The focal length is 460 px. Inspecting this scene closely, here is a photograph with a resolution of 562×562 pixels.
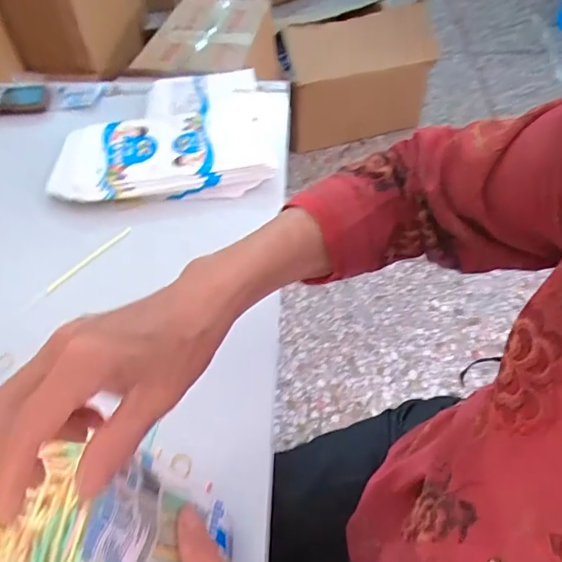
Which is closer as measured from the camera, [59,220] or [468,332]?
[59,220]

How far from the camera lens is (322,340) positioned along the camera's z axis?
1.251 meters

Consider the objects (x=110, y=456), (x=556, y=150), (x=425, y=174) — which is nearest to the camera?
(x=110, y=456)

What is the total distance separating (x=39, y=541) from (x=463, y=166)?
1.377 ft

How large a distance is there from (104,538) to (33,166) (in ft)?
1.982

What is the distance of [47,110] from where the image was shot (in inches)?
29.93

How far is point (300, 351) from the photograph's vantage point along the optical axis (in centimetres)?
122.7

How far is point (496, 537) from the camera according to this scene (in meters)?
0.289

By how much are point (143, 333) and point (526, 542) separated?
24.4cm

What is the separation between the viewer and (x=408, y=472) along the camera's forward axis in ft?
1.443

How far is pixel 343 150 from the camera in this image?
1.798 m

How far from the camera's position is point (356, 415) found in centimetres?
110.9

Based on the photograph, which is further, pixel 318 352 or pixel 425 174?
pixel 318 352

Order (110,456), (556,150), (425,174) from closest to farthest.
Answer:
(110,456) < (556,150) < (425,174)

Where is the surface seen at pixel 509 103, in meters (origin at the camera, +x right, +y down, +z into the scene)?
(1.025, -0.793, 2.084)

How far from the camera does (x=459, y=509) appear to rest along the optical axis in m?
0.314

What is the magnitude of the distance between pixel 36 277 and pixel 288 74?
4.349 ft

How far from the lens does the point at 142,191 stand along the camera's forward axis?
613 mm

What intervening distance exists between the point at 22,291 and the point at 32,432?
0.433 metres

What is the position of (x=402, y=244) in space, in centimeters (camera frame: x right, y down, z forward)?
(9.6, -2.8, 36.3)

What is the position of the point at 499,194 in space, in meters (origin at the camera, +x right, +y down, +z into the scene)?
(0.132, -0.052, 0.279)

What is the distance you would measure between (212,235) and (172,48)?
0.810 metres

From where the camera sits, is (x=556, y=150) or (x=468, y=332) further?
(x=468, y=332)
